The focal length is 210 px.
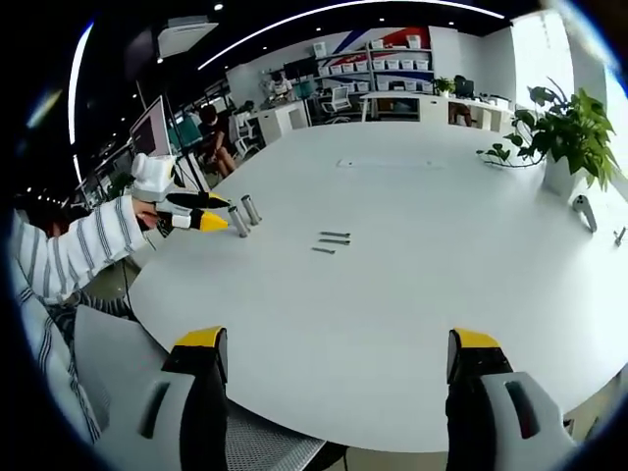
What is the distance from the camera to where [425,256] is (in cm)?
28.2

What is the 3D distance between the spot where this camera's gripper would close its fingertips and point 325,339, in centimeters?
11.2

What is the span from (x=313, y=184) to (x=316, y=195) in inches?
2.26

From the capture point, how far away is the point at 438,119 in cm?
209.5

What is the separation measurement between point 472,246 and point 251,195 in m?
0.52

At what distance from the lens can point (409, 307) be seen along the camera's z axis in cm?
23.1

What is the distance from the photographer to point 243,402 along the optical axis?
0.17 meters

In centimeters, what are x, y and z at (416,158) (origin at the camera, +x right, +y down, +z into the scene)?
(25.7, -23.7, 53.0)

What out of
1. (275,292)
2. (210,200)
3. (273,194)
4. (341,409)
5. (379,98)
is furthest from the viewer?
(379,98)

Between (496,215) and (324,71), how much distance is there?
5614 millimetres

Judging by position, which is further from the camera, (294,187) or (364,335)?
(294,187)

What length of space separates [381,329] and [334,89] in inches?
188.17

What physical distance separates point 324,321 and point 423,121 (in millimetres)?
2882

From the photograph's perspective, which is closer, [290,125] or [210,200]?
[210,200]

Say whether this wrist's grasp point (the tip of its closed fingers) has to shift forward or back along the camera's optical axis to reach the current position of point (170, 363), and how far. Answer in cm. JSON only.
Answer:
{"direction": "back", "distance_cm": 4.7}

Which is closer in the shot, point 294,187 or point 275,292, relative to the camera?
point 275,292

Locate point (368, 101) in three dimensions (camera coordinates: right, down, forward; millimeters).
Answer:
(951, -3224, 3987)

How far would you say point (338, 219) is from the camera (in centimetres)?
38.3

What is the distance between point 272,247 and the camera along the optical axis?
35.9 cm

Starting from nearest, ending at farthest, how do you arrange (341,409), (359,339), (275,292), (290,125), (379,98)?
(341,409)
(359,339)
(275,292)
(290,125)
(379,98)

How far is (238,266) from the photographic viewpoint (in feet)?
1.11

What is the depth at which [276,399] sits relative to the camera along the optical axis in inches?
6.89

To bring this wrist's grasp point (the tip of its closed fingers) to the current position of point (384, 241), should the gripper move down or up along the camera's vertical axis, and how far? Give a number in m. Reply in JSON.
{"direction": "up", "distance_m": 0.060}

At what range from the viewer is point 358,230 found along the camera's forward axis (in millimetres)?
350

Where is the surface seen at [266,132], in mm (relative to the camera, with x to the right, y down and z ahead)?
(-1049, -1852, 3136)

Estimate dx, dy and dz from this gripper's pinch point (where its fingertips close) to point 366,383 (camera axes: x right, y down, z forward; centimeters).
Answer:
(3.7, 8.7, 5.2)

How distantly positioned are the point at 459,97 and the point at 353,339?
12.151 ft
